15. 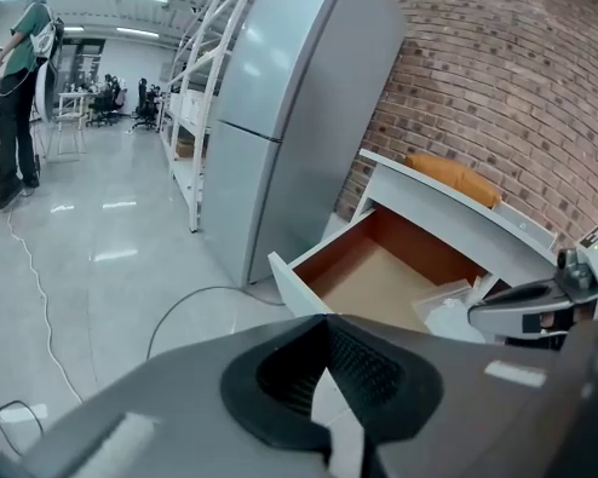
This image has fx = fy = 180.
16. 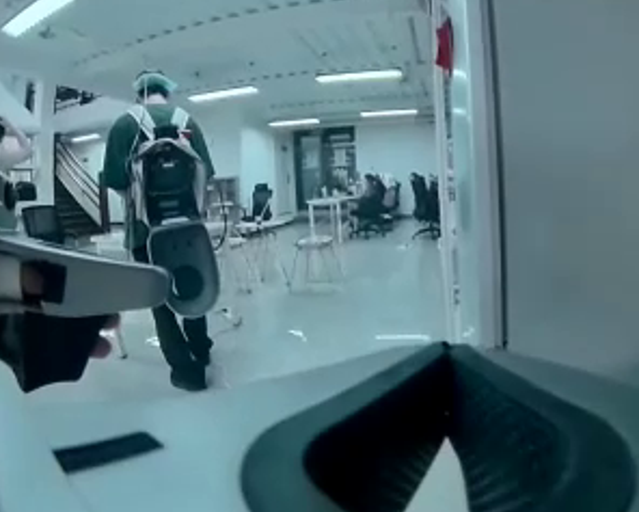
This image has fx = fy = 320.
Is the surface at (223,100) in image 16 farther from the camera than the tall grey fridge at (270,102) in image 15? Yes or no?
yes
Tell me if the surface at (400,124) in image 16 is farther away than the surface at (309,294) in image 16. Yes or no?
yes
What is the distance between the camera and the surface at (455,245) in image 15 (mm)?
about 263mm
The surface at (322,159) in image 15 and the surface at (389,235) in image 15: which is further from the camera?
the surface at (322,159) in image 15
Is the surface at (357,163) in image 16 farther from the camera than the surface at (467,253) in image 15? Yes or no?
yes
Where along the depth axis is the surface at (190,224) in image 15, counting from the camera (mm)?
about 1090mm
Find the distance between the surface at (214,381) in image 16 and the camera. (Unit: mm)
about 2010mm
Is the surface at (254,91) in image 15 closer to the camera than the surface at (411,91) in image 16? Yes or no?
yes
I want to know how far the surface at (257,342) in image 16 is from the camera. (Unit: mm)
about 2442mm
